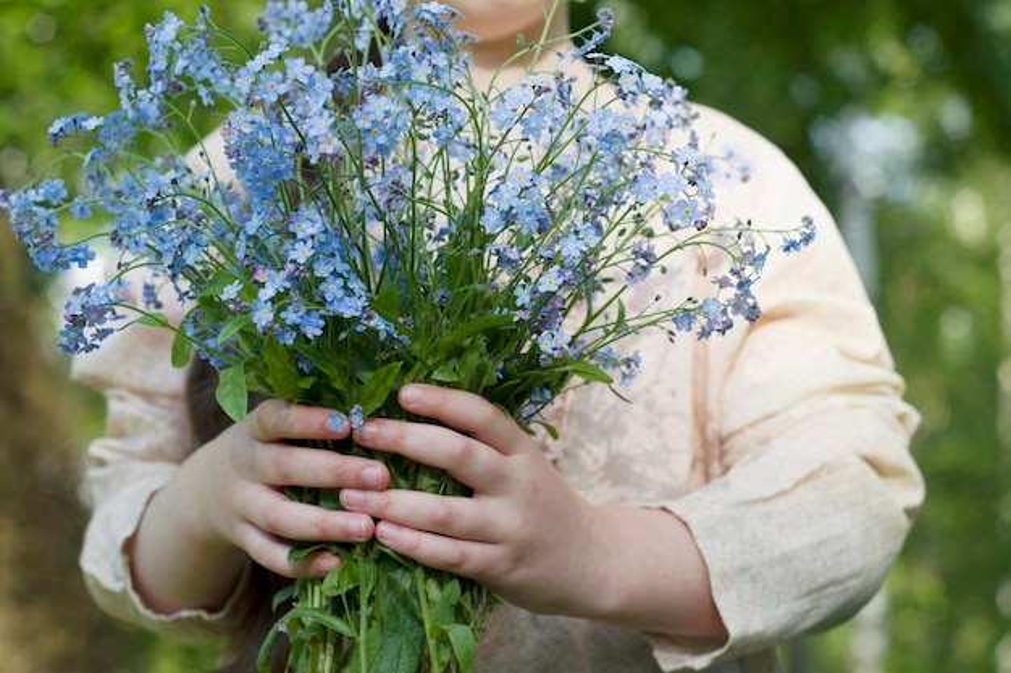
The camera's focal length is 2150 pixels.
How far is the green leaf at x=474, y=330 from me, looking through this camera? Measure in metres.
1.123
